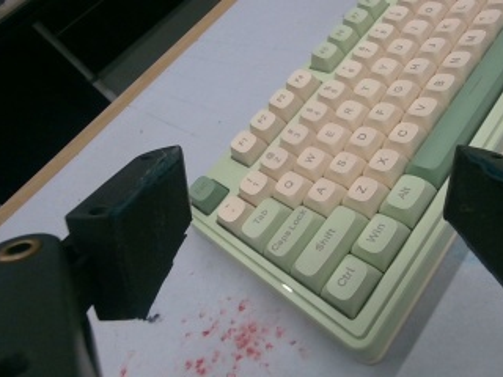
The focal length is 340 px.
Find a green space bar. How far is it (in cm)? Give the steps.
Position in the image: (456, 128)
Opposite edges: (461, 88), (489, 108)
Apparent span = √((489 - 461)² + (108 - 88)²) = 34 px
Physical span ≈ 1.8 cm
Distance from the camera = focal length · physical span / apparent span = 340 · 1.8 / 34 = 18.0 cm
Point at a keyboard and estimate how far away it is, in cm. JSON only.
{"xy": [318, 198], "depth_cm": 16.9}
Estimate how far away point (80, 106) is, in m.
1.487
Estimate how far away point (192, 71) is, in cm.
38.6
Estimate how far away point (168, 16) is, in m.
1.600
